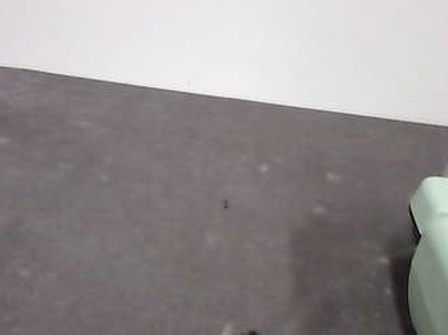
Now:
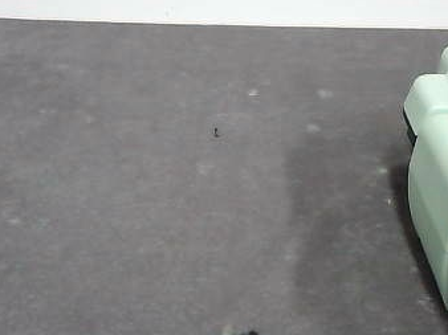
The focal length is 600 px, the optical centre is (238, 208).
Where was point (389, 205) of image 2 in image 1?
[387, 296]
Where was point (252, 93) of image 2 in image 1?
[263, 169]
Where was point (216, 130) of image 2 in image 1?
[226, 202]
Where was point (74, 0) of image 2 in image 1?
[102, 61]
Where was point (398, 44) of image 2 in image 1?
[405, 136]
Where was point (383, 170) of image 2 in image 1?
[384, 259]
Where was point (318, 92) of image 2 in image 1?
[327, 175]
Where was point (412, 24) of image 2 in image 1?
[420, 118]
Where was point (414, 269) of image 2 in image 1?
out of view
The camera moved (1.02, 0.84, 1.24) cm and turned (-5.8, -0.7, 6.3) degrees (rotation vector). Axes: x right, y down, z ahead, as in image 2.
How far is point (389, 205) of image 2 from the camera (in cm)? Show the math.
Match in image 1: (387, 296)
Lens distortion: small
Without the rotation = (387, 296) rotated by (5.8, 0.7, -6.3) degrees = (399, 218)
Shift in y = 218 − 205 = 13 px
Pixels from centre = 218 − 208 = 10 px
Depth = (focal length × move down − pixels from centre × move ahead) / shift = (600 × 0.84 − 10 × 1.24) / 13 = (504 − 12.4) / 13 = 491.6 / 13 = 37.8 cm
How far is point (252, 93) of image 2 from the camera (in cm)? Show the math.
Match in image 1: (263, 169)
Lens distortion: small
Without the rotation = (263, 169) rotated by (5.8, 0.7, -6.3) degrees = (263, 105)
Shift in y = 105 − 93 = 12 px
Pixels from centre = 105 − 208 = -103 px
Depth = (focal length × move down − pixels from centre × move ahead) / shift = (600 × 0.84 − (-103) × 1.24) / 12 = (504 − (-127.72)) / 12 = 631.72 / 12 = 52.6 cm
